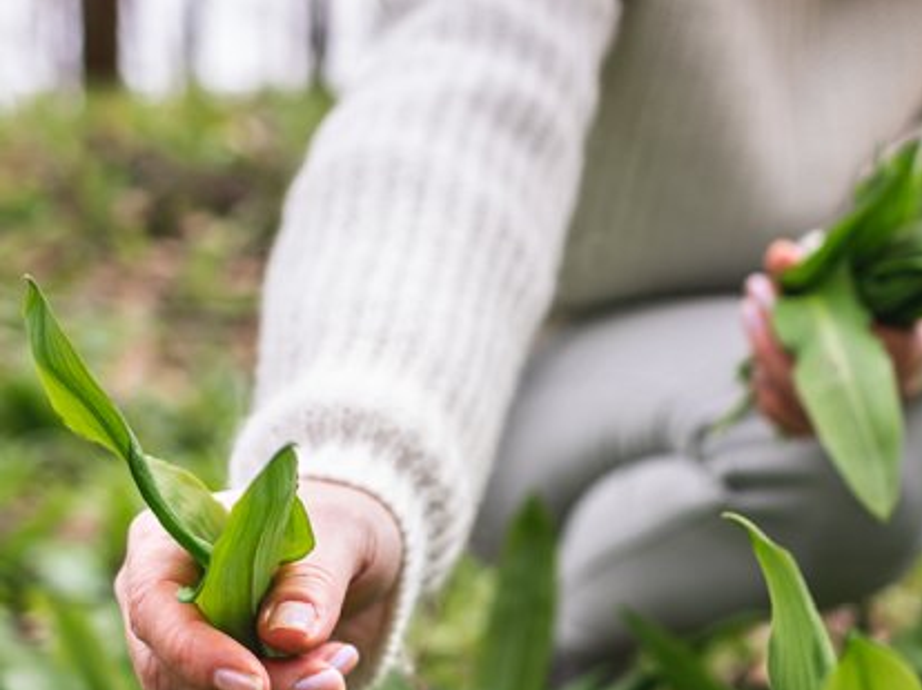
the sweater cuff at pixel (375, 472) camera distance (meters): 0.88
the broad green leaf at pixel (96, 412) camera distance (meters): 0.72
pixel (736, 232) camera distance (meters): 1.29
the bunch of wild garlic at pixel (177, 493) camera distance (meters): 0.74
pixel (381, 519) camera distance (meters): 0.86
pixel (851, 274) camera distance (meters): 1.06
